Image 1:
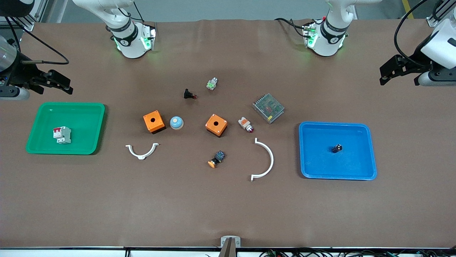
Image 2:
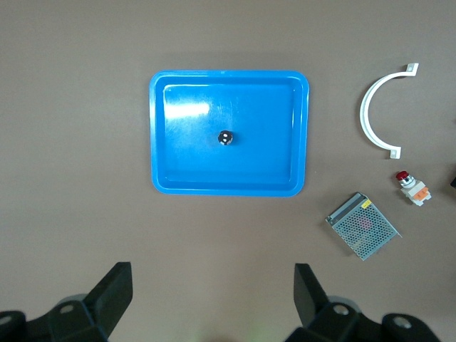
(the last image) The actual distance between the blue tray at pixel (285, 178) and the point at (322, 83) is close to 22.0 cm.
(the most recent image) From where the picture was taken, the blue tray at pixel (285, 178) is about 62.9 cm away.
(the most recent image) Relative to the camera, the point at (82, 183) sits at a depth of 64.8 cm.
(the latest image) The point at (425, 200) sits 62.4 cm from the camera.
